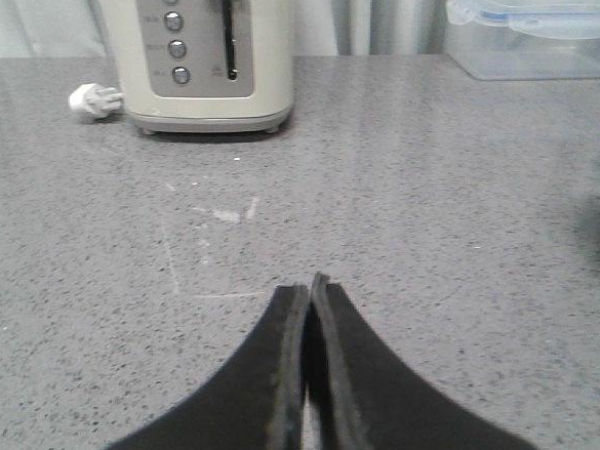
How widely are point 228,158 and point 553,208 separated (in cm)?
25.3

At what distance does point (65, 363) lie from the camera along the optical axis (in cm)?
25.0

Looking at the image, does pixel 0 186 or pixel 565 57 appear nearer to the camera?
pixel 0 186

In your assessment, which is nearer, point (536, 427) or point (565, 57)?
point (536, 427)

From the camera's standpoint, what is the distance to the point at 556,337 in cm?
26.4

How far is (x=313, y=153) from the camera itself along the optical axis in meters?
0.43

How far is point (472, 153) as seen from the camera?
430 mm

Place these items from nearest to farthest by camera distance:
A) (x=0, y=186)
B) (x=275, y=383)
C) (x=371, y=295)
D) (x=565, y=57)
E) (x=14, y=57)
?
(x=275, y=383), (x=371, y=295), (x=0, y=186), (x=565, y=57), (x=14, y=57)

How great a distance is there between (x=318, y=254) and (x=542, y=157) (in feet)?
0.77

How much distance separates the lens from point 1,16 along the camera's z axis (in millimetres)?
603

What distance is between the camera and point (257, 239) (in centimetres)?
32.9

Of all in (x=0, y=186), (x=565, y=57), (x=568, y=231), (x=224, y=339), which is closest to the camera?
(x=224, y=339)

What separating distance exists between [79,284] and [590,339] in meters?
0.28

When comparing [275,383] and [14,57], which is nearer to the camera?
[275,383]

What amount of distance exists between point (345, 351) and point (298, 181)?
0.31 metres

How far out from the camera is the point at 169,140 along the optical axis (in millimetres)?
446

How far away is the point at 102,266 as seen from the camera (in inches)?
12.13

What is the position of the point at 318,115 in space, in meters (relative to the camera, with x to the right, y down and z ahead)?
(0.018, -0.109, 0.495)

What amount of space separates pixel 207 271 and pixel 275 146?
16.8 centimetres

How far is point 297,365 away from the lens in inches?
3.39

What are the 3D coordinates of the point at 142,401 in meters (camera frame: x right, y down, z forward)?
(-0.071, 0.079, 0.232)

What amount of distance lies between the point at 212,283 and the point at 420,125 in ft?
0.91

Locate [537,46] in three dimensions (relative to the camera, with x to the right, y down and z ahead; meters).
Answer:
(0.263, -0.198, 0.549)
